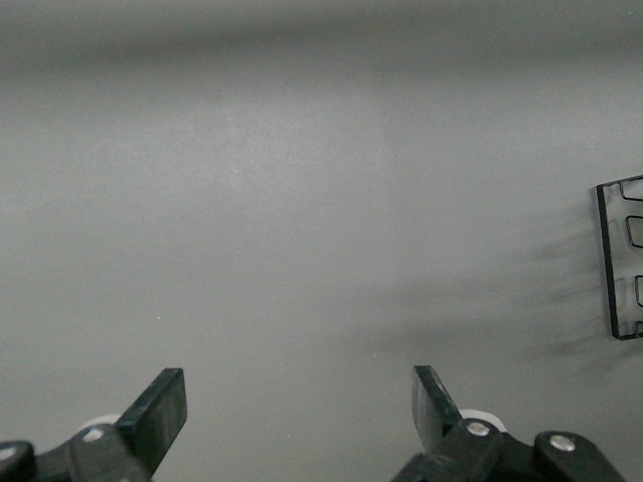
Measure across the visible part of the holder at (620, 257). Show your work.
Physical size: about 22.9 cm
Edges: (617, 181), (617, 339)
Size in the image = 339 - 181 = 158 px
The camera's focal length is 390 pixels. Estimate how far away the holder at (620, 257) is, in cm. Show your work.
Distance from the camera = focal length * physical size / size in the image = 390 * 22.9 / 158 = 56.5 cm
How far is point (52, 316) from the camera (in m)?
0.587
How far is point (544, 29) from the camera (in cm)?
52.2
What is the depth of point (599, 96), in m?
0.529
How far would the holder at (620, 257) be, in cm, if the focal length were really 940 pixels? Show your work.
Distance from the camera = focal length * physical size / size in the image = 940 * 22.9 / 158 = 136.2 cm
